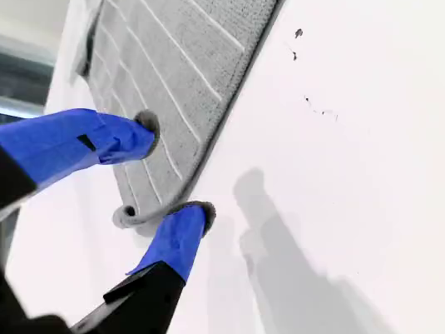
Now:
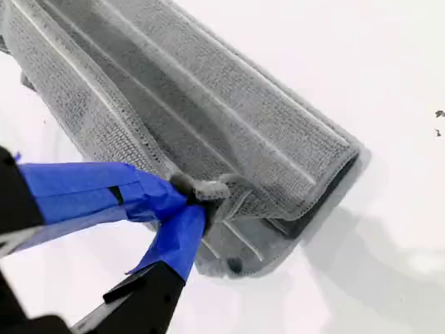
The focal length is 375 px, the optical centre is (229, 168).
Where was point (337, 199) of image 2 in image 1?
[215, 153]
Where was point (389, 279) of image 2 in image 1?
[239, 246]
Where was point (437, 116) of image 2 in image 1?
[296, 36]
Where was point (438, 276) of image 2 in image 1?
[279, 240]
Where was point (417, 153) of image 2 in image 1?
[277, 86]
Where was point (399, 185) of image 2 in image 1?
[260, 127]
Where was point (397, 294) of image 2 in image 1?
[243, 266]
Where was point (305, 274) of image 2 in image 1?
hidden
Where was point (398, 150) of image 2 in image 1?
[264, 86]
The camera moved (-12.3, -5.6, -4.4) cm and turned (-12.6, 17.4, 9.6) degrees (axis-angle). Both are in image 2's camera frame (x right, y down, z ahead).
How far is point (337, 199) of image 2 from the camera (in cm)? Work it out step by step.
Match in image 1: (215, 153)
Lens distortion: small
With the camera's turn undone = (215, 153) rotated by (12.6, -17.4, -9.6) degrees = (83, 77)
Parallax in x = 83 − 337 = -254 px
Pixels from centre = 83 − 229 = -146 px
Depth = (focal length × move right − pixels from centre × move ahead) ÷ parallax = (375 × (-12.3) − (-146) × (-4.4)) ÷ (-254) = (-4612.5 − 642.4) ÷ (-254) = -5254.9 ÷ (-254) = 20.7 cm
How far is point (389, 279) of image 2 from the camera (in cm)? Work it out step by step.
Match in image 1: (239, 246)
Lens distortion: small
With the camera's turn undone = (239, 246) rotated by (12.6, -17.4, -9.6) degrees = (130, 170)
Parallax in x = 130 − 389 = -259 px
Pixels from centre = 130 − 229 = -99 px
Depth = (focal length × move right − pixels from centre × move ahead) ÷ parallax = (375 × (-12.3) − (-99) × (-4.4)) ÷ (-259) = (-4612.5 − 435.6) ÷ (-259) = -5048.1 ÷ (-259) = 19.5 cm
